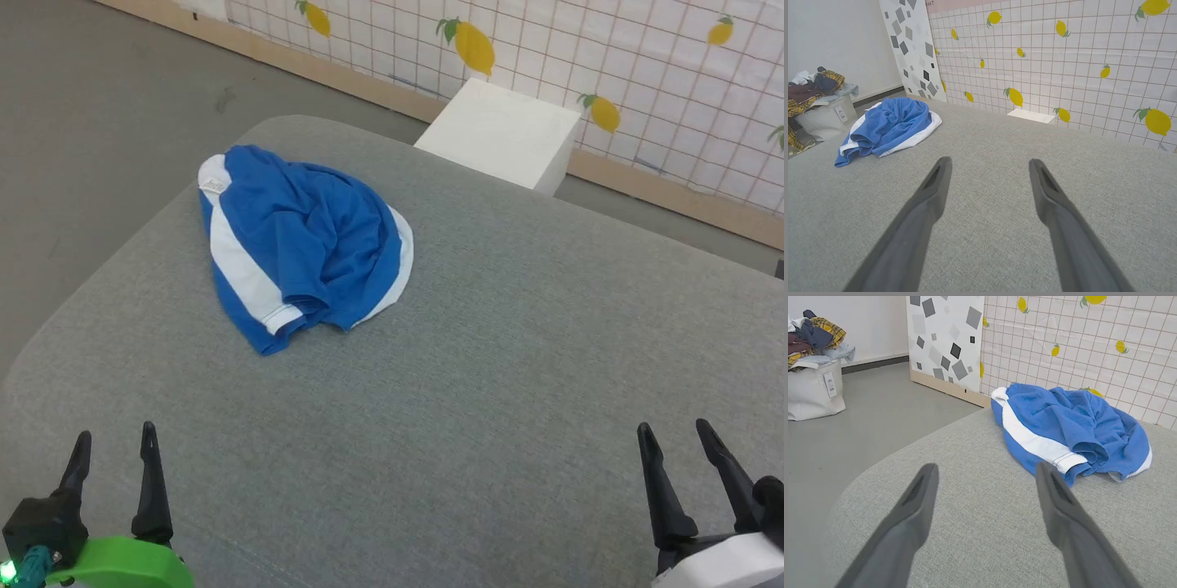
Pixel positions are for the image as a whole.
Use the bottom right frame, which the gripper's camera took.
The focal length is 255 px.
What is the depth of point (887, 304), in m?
1.71
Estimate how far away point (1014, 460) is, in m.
0.34
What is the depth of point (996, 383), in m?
1.22
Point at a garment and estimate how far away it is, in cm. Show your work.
Location: (1072, 429)
Opposite edges: (1002, 430), (1150, 445)
Apparent size = sqrt((1150 - 1002)**2 + (445 - 430)**2) = 149 px
Actual size ~ 19.9 cm
Distance = focal length * actual size / apparent size = 255 * 19.9 / 149 = 34.1 cm
